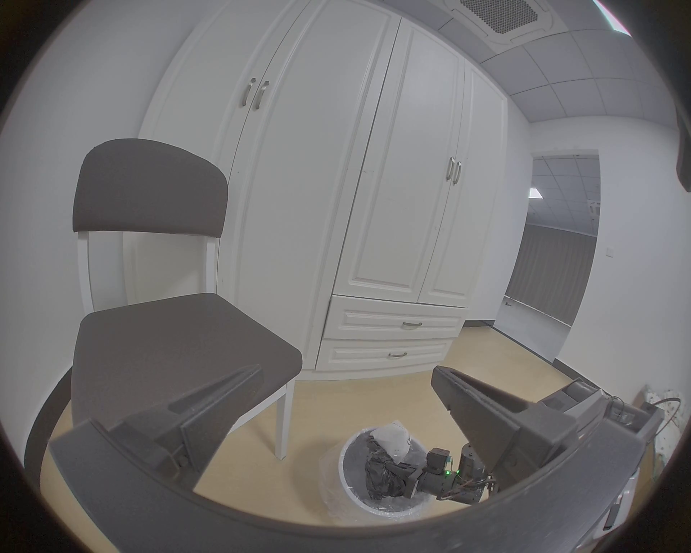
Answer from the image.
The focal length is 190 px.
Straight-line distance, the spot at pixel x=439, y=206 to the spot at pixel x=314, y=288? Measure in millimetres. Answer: approximately 601 mm
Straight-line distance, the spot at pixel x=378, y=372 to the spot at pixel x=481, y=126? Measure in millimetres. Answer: approximately 1357 mm
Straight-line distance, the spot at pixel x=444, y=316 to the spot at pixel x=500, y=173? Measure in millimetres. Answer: approximately 836 mm
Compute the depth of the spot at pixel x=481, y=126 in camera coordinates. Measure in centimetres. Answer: approximately 63.3 cm
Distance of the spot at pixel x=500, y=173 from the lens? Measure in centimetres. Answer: approximately 74.3 cm
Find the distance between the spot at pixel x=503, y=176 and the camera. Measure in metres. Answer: approximately 0.752 m
